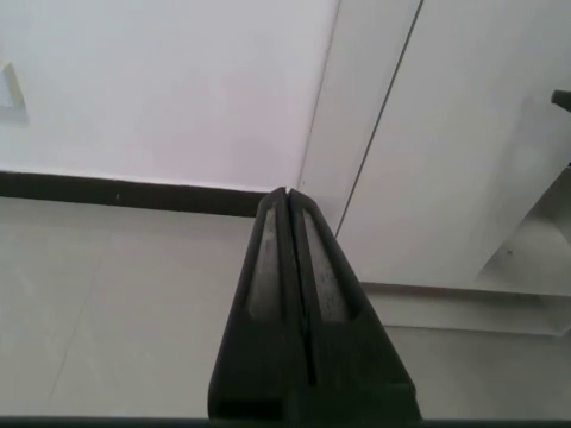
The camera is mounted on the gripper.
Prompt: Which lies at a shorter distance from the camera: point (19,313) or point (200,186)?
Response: Point (19,313)

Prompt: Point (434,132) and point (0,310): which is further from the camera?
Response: Point (0,310)

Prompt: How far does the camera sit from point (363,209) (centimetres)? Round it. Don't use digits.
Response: Forty-six centimetres

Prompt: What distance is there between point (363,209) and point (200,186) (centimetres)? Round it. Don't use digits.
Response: Thirty-four centimetres

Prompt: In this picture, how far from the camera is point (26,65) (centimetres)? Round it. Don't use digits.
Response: Fifty-four centimetres

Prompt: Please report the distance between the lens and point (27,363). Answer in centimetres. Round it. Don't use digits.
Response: Forty-nine centimetres

